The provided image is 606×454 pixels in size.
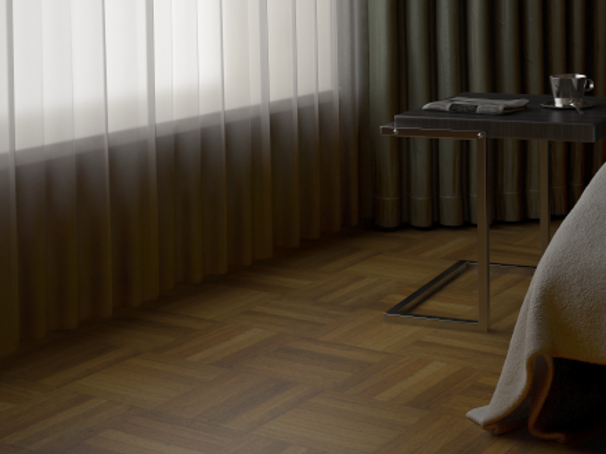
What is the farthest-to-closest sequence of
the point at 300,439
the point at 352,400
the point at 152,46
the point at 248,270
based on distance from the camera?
the point at 248,270
the point at 152,46
the point at 352,400
the point at 300,439

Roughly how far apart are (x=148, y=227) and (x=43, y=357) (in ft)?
1.41

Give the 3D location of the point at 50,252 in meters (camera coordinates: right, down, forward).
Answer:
(-0.59, 0.05, 3.06)

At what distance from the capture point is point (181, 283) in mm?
3455

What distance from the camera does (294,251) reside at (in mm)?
3897

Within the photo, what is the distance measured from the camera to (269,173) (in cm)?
362

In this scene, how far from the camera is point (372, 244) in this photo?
12.9 ft

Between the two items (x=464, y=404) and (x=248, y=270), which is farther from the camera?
(x=248, y=270)

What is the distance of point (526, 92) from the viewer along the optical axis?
4.03 m

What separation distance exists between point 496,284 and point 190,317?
32.9 inches

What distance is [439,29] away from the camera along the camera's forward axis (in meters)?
3.95

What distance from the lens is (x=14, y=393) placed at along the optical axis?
2810mm

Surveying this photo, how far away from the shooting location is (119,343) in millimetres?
3101

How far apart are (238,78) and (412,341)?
37.4 inches

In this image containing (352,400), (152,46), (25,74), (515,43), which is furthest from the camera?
(515,43)

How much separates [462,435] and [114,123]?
125 cm

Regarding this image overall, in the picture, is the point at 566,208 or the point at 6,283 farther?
the point at 566,208

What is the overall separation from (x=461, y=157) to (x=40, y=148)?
5.10 feet

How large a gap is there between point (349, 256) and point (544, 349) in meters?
1.58

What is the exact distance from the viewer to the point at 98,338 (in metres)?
3.15

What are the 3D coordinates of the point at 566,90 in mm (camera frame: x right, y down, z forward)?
(671, -339, 3073)

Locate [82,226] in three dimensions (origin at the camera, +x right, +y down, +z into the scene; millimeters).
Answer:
(-535, -9, 3123)

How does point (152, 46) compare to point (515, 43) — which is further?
point (515, 43)
